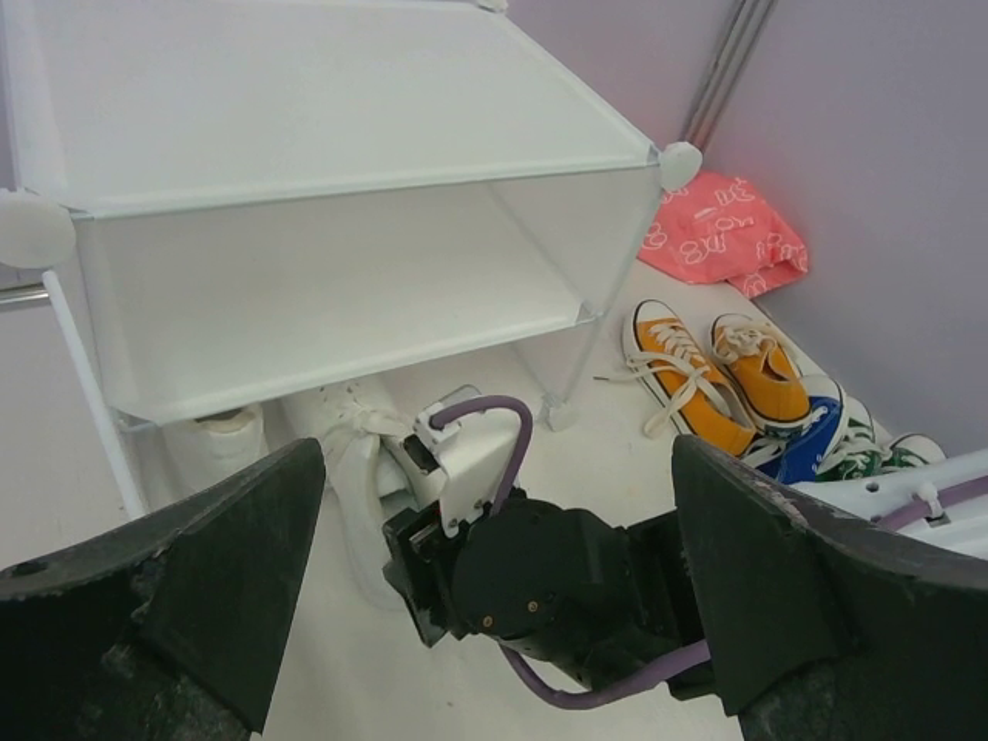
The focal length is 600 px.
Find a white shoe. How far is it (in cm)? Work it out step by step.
Position in the image: (218, 446)
Opposite edges: (174, 461), (264, 438)
Span in pixels = sqrt((264 - 174)^2 + (461 - 438)^2) = 93 px
Physical span ≈ 7.8 cm
Depth = focal length * physical span / span in pixels = 600 * 7.8 / 93 = 50.3 cm
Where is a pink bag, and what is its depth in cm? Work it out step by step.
Position in the image: (715, 230)
Opposite edges: (715, 281), (754, 188)
Span in pixels = sqrt((754 - 715)^2 + (281 - 188)^2) = 101 px
Physical span ≈ 16.0 cm
Depth = focal length * physical span / span in pixels = 600 * 16.0 / 101 = 95.0 cm
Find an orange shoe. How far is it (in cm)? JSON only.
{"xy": [749, 348], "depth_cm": 70.1}
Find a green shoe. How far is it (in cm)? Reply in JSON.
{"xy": [856, 459], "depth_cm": 66.1}
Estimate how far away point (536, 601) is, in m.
0.246
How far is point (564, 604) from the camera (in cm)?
24.4
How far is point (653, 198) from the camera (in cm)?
45.8
